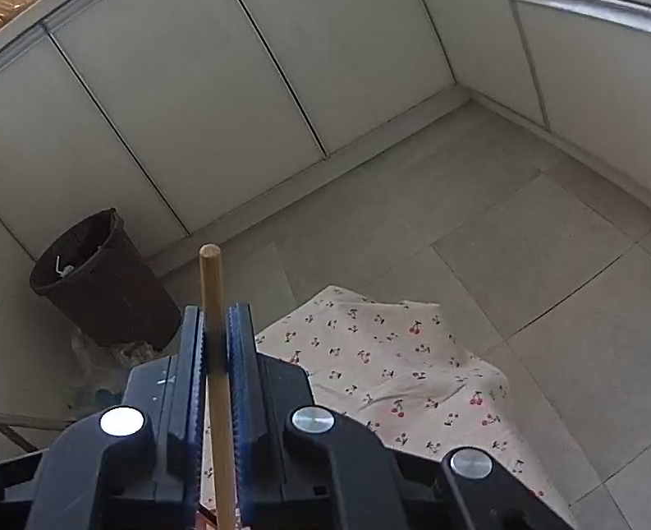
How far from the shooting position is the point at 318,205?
1.313m

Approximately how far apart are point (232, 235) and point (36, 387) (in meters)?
0.645

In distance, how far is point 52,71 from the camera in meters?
0.958

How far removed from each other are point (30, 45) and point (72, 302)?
0.592 m

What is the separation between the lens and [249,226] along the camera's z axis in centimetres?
133.8

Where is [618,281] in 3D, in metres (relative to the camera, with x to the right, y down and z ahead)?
(0.501, 0.043, 0.755)

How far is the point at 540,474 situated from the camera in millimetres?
378

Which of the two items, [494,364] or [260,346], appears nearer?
[260,346]

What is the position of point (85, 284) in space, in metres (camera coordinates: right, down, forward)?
(-0.487, 0.049, 0.958)

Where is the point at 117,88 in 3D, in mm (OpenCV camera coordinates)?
(-465, -400, 1029)

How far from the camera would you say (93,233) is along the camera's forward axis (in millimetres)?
1135

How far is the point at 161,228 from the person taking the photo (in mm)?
1261

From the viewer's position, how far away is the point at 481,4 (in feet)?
2.944

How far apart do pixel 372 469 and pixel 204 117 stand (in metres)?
1.161

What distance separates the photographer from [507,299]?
0.850 meters

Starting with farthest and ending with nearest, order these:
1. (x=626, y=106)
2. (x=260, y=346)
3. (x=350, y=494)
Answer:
(x=626, y=106) → (x=260, y=346) → (x=350, y=494)

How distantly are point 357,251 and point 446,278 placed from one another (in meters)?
0.243

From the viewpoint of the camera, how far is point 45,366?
1.035 metres

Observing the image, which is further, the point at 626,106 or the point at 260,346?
the point at 626,106

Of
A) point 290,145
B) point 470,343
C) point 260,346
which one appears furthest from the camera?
point 290,145

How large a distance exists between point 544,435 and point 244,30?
99.8 centimetres

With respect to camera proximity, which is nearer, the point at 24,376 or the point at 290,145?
the point at 24,376

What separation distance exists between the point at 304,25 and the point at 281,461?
3.803 feet
